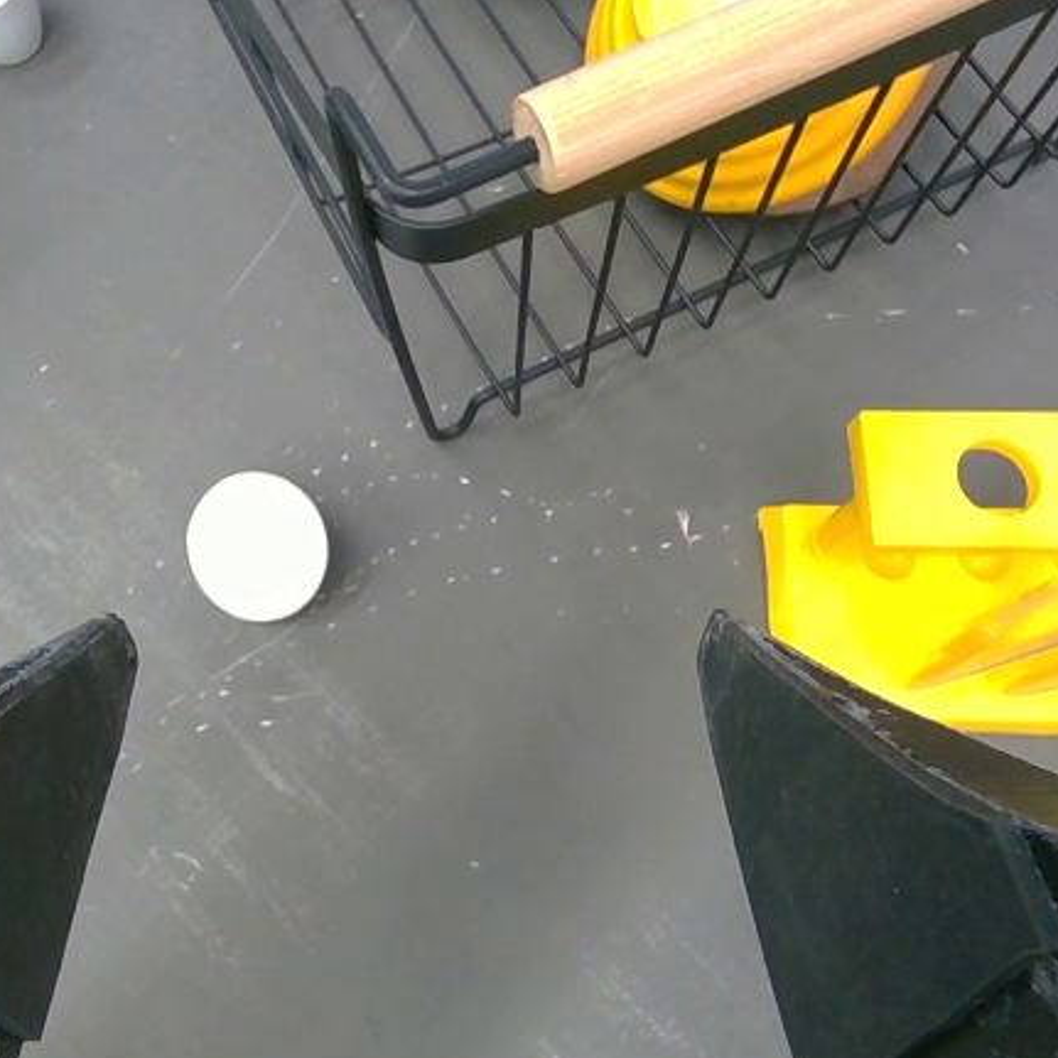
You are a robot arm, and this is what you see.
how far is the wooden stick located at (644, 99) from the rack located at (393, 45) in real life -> About 11.3 inches
